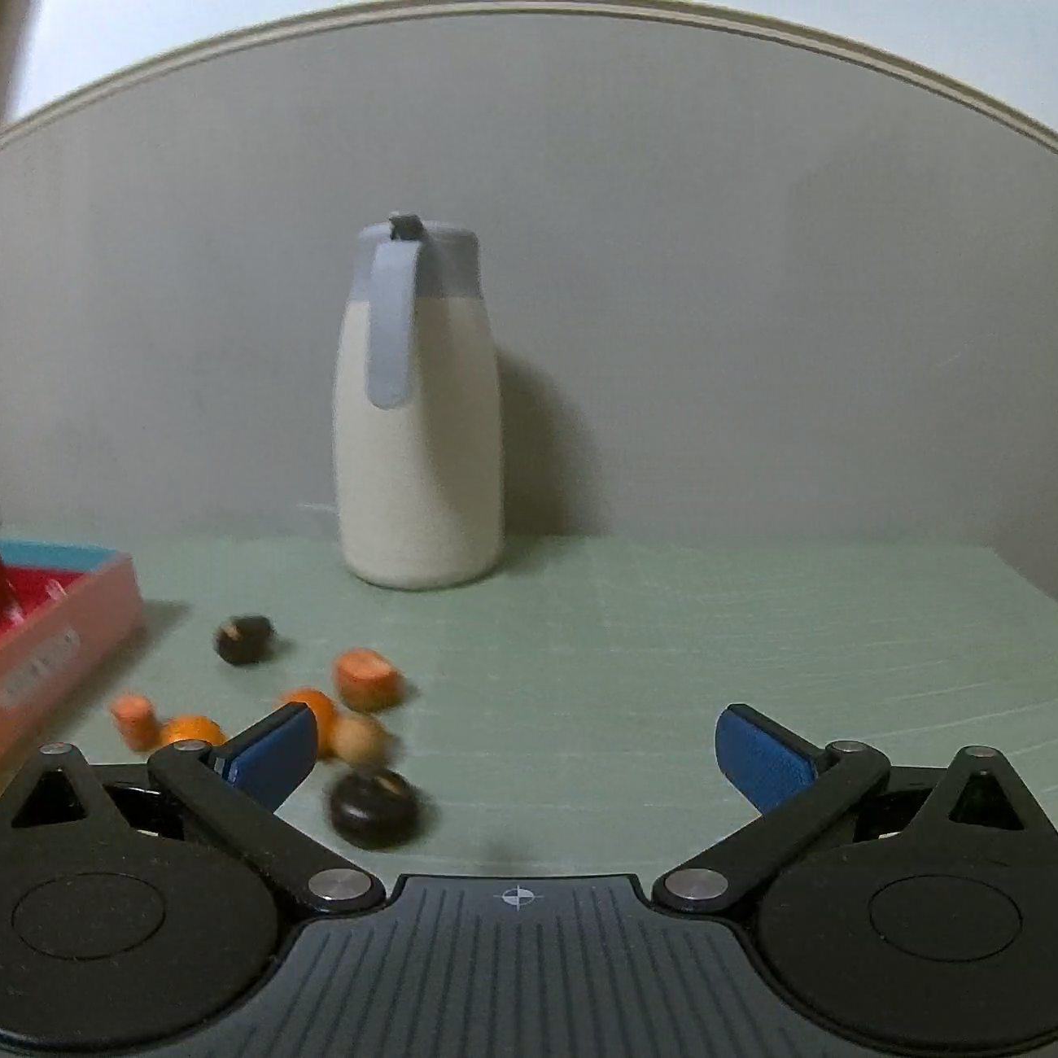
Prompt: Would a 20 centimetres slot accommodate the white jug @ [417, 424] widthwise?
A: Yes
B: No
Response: A: Yes

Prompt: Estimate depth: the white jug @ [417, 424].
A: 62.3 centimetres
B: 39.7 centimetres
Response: B: 39.7 centimetres

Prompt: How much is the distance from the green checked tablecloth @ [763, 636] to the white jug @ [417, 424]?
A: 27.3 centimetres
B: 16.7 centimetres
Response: A: 27.3 centimetres

